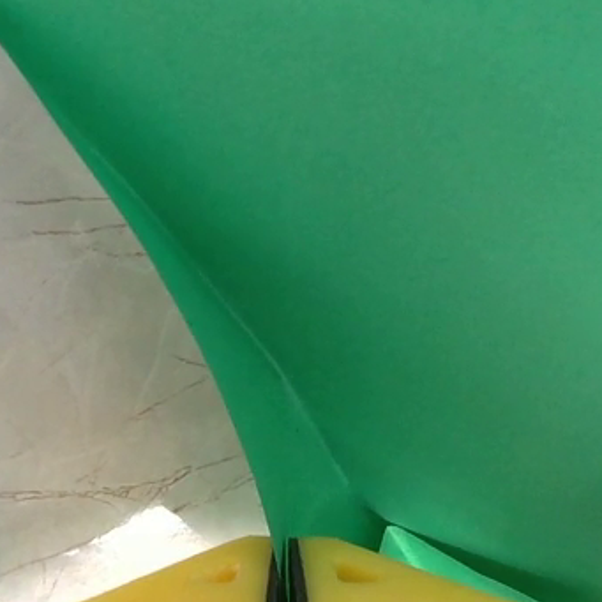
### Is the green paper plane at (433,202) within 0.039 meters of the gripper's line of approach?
no

